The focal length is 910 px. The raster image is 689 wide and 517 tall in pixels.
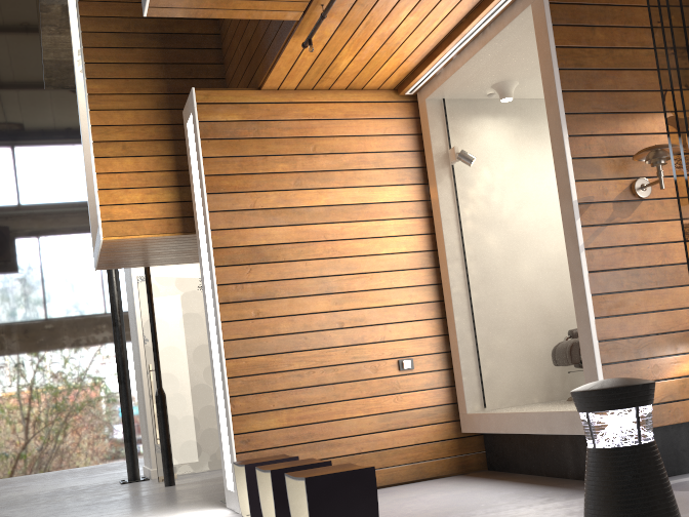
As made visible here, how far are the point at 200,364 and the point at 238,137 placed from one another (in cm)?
467

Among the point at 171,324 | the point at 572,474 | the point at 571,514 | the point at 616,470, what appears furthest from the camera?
the point at 171,324

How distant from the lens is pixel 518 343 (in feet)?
23.0

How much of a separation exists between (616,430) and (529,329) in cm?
436

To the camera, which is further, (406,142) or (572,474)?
(406,142)

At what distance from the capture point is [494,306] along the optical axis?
6.99 metres

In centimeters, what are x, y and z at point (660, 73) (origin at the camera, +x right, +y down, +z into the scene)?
(98, -57, 278)

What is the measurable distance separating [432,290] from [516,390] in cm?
101

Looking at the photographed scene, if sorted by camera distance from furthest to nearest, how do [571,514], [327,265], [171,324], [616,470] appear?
[171,324] > [327,265] > [571,514] > [616,470]

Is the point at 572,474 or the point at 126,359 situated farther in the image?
the point at 126,359

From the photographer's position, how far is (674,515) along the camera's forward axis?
2.69 meters

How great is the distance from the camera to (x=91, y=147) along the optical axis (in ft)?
25.2

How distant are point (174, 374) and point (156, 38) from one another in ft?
13.4

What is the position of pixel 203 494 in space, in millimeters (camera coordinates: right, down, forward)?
(-1251, 2102, 8076)

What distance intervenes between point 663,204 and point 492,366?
6.81ft

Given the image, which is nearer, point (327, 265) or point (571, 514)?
point (571, 514)

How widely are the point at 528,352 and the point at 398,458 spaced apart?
1.31 m

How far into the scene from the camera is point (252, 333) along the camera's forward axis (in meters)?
6.60

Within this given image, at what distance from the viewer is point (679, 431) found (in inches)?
210

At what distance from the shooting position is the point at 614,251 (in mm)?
5208

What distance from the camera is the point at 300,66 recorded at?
653 cm

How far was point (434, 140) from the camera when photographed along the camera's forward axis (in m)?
7.08

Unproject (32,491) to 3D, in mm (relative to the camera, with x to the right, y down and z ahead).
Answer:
(-3879, 2910, 11462)
